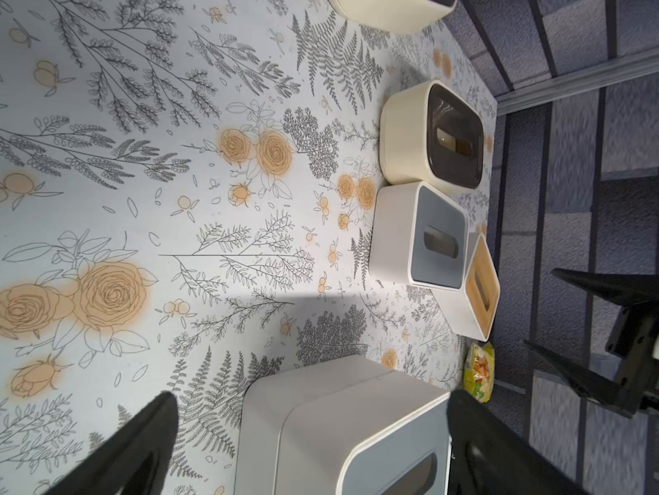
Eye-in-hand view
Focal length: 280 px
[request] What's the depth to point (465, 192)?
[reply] It's roughly 453 mm from the lens.
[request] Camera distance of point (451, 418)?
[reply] 97 mm, roughly.
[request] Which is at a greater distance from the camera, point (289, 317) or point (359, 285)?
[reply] Point (359, 285) sits farther back.
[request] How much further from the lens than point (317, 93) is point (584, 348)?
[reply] Point (584, 348) is 335 mm farther back.
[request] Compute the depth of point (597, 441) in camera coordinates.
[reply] Point (597, 441) sits about 613 mm away.
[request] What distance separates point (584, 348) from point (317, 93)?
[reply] Around 741 mm.
